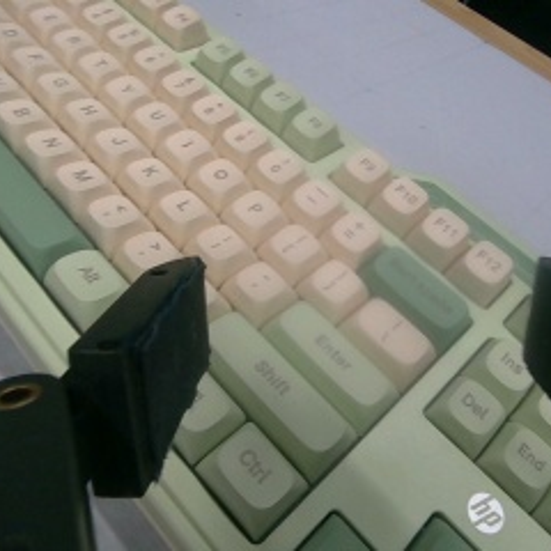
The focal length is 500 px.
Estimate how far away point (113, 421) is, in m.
0.07
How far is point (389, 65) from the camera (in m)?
0.32
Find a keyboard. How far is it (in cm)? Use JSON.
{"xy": [99, 145], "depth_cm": 17.0}
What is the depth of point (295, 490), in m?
0.12
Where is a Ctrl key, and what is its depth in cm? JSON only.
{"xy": [255, 483], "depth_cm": 11.7}
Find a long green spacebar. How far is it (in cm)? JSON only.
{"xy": [28, 219], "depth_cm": 14.7}
